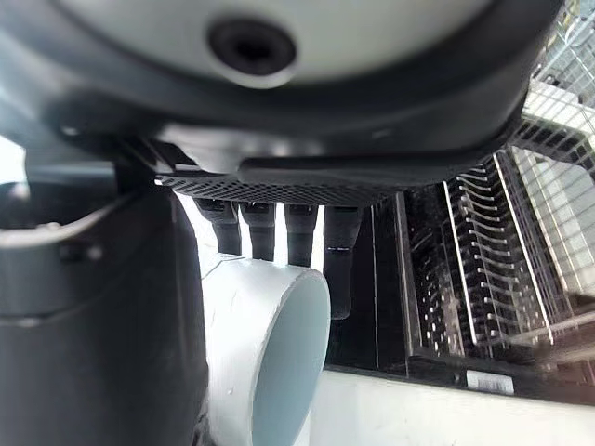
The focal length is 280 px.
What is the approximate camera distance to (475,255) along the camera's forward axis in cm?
38.1

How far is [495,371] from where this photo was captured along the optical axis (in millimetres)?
319

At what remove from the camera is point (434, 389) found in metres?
0.294

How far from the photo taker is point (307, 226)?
5.43 inches

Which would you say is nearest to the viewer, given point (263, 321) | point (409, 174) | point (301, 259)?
point (409, 174)

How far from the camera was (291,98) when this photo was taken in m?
0.046

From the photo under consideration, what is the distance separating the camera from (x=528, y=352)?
1.097ft

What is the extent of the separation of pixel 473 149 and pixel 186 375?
7.9 centimetres

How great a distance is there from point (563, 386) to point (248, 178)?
0.466m

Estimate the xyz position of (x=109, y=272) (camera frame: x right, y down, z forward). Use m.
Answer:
(-0.033, 0.007, 0.050)

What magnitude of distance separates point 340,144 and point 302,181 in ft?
0.052

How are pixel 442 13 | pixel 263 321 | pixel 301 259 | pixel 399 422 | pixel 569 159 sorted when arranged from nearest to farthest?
pixel 442 13, pixel 263 321, pixel 301 259, pixel 399 422, pixel 569 159

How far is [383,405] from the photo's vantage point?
10.85 inches

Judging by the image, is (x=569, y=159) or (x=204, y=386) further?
(x=569, y=159)

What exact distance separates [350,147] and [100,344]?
0.058 m

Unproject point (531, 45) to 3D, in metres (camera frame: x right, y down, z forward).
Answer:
(0.035, -0.028, 0.041)

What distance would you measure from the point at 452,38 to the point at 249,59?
30mm

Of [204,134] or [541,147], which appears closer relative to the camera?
[204,134]

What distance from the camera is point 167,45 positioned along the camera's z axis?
0.132 feet

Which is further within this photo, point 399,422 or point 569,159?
point 569,159

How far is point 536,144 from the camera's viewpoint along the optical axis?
19.60 inches

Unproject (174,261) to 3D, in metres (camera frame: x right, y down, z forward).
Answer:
(-0.027, 0.006, 0.062)

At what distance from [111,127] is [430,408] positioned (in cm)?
35.1
